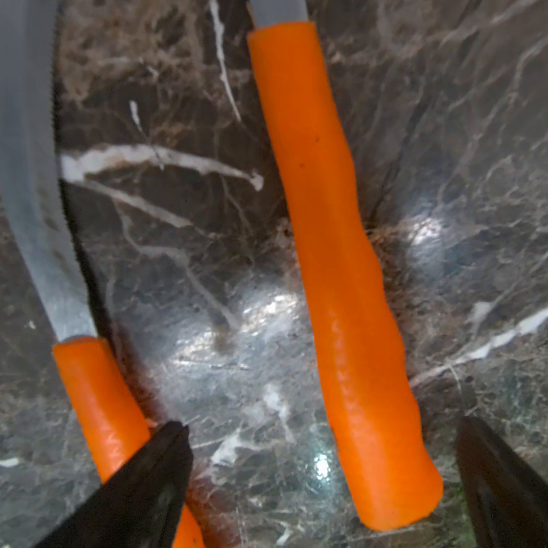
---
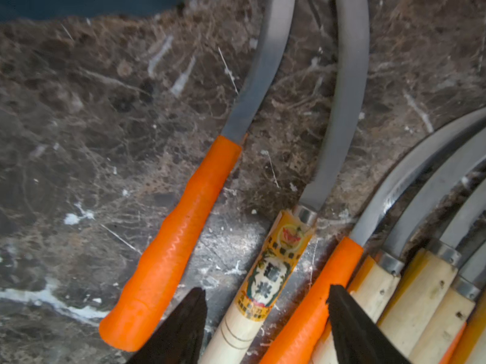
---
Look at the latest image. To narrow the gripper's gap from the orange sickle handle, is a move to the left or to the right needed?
left

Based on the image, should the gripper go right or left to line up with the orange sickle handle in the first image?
right

